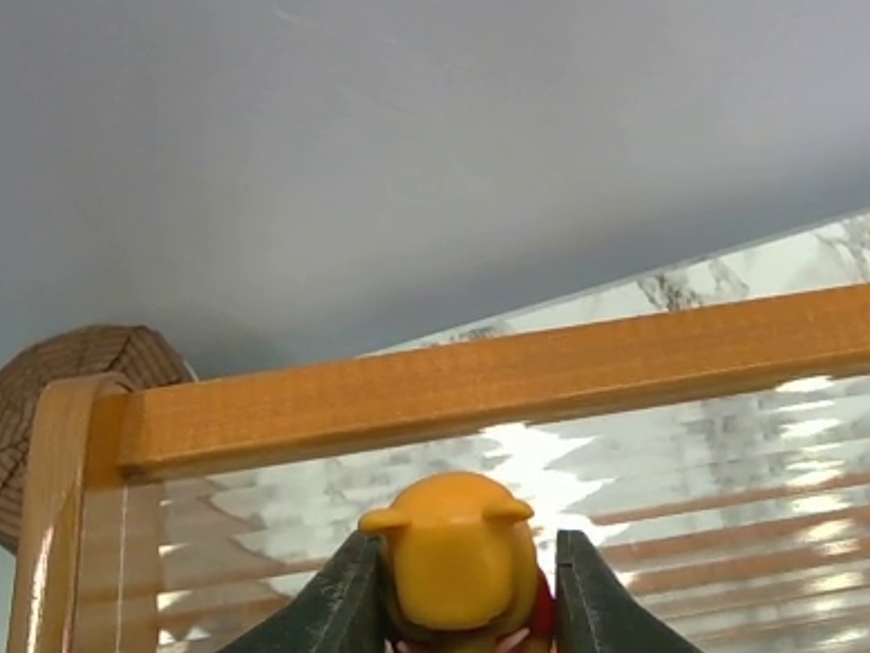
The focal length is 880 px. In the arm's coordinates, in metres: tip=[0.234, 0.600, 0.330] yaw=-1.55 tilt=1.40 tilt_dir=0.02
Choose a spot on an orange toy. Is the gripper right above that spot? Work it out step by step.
Orange toy: at (461, 553)
Where the gripper would land: (473, 550)
Error right in the image ≈ -0.001 m
Error up in the image ≈ -0.011 m
Image right, in the arm's axes = (cos(yaw), sin(yaw)) = (cos(-1.55), sin(-1.55)) = (0.021, -1.000)
Image up, in the arm's axes = (-sin(yaw), cos(yaw)) = (1.000, 0.021)
Move = error right × image right + error up × image up = -0.001 × (0.021, -1.000) + (-0.011) × (1.000, 0.021) = (-0.011, 0.001) m
New position = tip + move = (0.234, 0.600) + (-0.011, 0.001) = (0.223, 0.601) m
Distance to move = √((-0.011)² + 0.001²) = 0.011 m
Lined up (within 0.02 m)? 0.011 < 0.02, so yes
